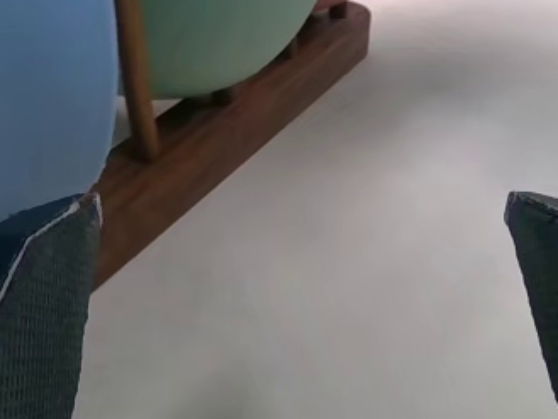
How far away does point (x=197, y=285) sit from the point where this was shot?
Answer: That's 19.3 centimeters.
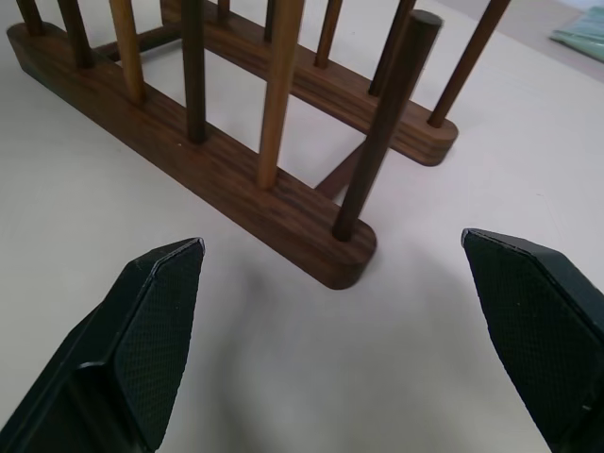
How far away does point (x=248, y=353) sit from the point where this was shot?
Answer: That's 12.0 centimeters.
